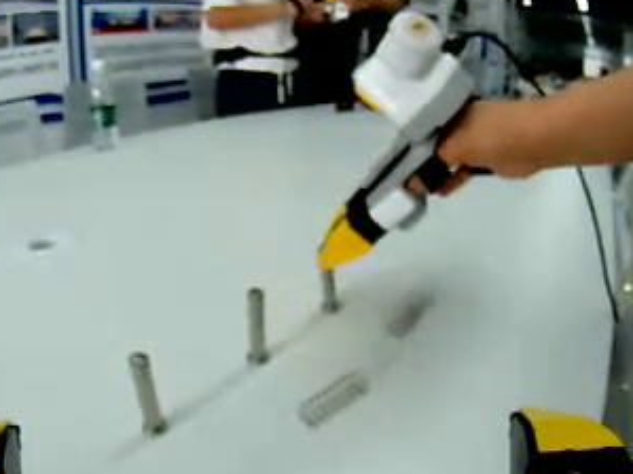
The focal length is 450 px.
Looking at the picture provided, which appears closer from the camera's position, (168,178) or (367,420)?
(367,420)

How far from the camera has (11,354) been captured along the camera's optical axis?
29.2 cm

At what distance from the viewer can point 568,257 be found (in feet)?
1.60

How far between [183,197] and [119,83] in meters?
1.76

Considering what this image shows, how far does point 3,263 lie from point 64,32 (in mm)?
2021

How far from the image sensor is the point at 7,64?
1.67 metres

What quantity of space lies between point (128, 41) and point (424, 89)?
2443 mm

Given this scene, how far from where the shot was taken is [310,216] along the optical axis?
0.60 metres

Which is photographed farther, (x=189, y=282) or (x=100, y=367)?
(x=189, y=282)

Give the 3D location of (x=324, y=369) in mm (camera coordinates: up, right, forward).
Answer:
(-95, 8, 315)

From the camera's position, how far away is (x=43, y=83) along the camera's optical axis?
1863mm

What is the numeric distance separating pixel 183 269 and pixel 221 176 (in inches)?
13.93

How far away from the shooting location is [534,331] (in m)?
0.35

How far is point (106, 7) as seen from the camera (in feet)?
6.62

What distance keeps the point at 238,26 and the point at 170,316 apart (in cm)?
130.9

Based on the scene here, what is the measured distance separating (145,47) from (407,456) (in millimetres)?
2628

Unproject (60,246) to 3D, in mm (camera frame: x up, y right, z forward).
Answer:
(-14, -310, 483)

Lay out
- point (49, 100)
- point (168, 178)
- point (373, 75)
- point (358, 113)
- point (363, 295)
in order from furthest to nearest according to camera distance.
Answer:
point (49, 100) → point (358, 113) → point (168, 178) → point (363, 295) → point (373, 75)

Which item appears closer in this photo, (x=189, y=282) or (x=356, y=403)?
(x=356, y=403)

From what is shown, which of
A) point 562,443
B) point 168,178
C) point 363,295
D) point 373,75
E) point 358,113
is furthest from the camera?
point 358,113

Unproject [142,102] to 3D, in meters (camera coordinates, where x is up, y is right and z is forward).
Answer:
(0.695, -0.884, 2.111)

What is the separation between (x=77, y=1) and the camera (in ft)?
6.09

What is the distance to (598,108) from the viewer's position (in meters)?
0.24
